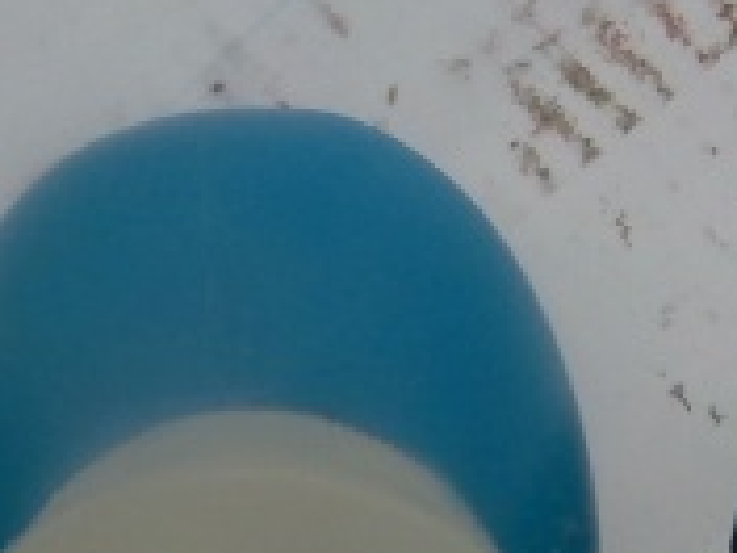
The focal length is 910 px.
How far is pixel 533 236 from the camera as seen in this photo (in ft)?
0.754

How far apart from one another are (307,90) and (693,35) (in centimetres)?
9.1

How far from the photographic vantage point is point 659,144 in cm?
23.2

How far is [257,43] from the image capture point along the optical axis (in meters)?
0.219

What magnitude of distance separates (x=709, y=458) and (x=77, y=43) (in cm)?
18.6

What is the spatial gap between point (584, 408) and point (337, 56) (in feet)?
0.345

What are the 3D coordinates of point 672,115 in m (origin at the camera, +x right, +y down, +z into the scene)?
(0.070, -0.038, 0.232)

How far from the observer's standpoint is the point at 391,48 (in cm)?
22.2

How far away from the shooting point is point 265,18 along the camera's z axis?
21.9 centimetres

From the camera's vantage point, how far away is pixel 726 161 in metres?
0.234

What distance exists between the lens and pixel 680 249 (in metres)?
0.234

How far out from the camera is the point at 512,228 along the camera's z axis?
0.229 meters

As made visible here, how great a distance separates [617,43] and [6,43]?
14.6 cm

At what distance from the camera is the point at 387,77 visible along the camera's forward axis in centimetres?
22.3

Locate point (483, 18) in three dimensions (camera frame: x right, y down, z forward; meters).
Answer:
(0.026, -0.061, 0.225)

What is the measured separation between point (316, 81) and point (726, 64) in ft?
0.316

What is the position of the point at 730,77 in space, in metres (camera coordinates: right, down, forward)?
(0.083, -0.046, 0.233)

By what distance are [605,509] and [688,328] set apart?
0.160 feet
